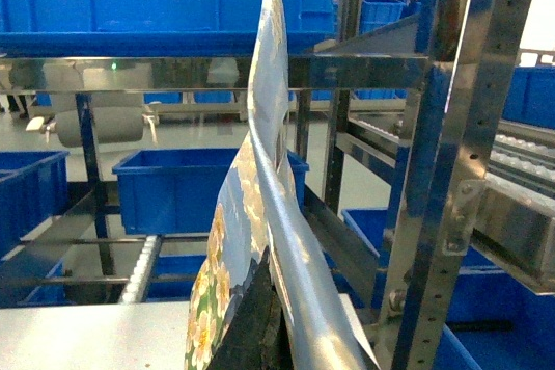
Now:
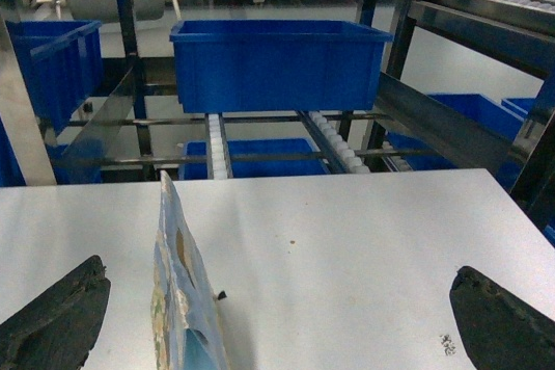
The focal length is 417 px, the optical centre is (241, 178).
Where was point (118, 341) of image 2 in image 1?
out of view
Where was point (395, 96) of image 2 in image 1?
[323, 216]
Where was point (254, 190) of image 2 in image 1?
[133, 315]
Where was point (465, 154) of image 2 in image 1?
[364, 275]
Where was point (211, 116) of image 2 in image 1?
[149, 238]
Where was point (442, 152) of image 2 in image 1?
[345, 271]
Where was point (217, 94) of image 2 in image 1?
[155, 218]
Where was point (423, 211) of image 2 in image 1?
hidden
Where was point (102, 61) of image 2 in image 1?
[67, 185]
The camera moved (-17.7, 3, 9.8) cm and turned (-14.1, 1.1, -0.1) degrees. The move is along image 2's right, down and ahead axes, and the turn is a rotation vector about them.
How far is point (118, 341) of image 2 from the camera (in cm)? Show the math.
Match in image 1: out of view, so can't triangulate
Depth by eye ≈ 34.7 cm
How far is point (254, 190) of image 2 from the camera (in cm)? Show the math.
Match in image 1: (133, 315)
Lens distortion: small
Without the rotation = (133, 315) rotated by (14.1, -1.1, 0.1) degrees = (130, 208)
Parallax in x = 130 - 254 = -124 px
Pixels from centre = 130 - 241 = -111 px
Depth = (focal length · move right - pixels from centre · move ahead) / parallax = (417 · (-17.7) - (-111) · 9.8) / (-124) = (-7380.9 - (-1087.8)) / (-124) = -6293.1 / (-124) = 50.8 cm
